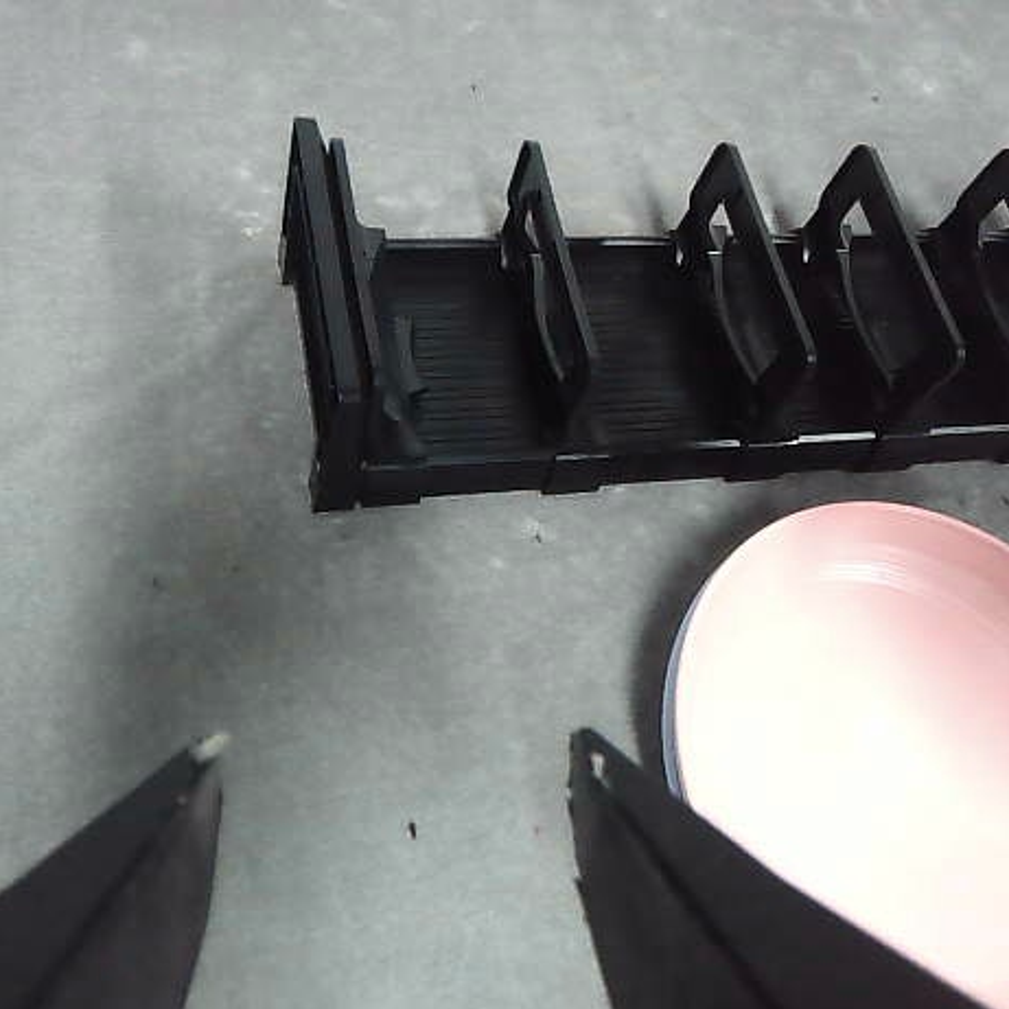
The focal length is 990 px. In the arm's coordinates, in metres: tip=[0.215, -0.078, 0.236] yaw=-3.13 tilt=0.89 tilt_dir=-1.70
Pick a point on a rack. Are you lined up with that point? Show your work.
Rack: at (642, 331)
Spot straight below the gripper: (292, 966)
Error right in the picture ≈ 0.137 m
Error up in the picture ≈ 0.246 m
Picture right, in the arm's axes = (cos(yaw), sin(yaw)) = (cos(-3.13), sin(-3.13)) = (-1.000, -0.012)
Picture up, in the arm's axes = (-sin(yaw), cos(yaw)) = (0.012, -1.000)
Move = error right × picture right + error up × picture up = 0.137 × (-1.000, -0.012) + 0.246 × (0.012, -1.000) = (-0.134, -0.248) m
New position = tip + move = (0.215, -0.078) + (-0.134, -0.248) = (0.081, -0.326) m
Length of the move = √((-0.134)² + (-0.248)²) = 0.282 m
Lined up (within 0.02 m)? 0.282 ≥ 0.02, so no
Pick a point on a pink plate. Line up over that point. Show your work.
Pink plate: at (887, 743)
Spot straight below the gripper: (292, 966)
Error right in the picture ≈ 0.216 m
Error up in the picture ≈ 0.077 m
Picture right, in the arm's axes = (cos(yaw), sin(yaw)) = (cos(-3.13), sin(-3.13)) = (-1.000, -0.012)
Picture up, in the arm's axes = (-sin(yaw), cos(yaw)) = (0.012, -1.000)
Move = error right × picture right + error up × picture up = 0.216 × (-1.000, -0.012) + 0.077 × (0.012, -1.000) = (-0.215, -0.080) m
New position = tip + move = (0.215, -0.078) + (-0.215, -0.080) = (0.000, -0.158) m
Length of the move = √((-0.215)² + (-0.080)²) = 0.229 m
Already lined up (within 0.02 m)? 0.229 ≥ 0.02, so no
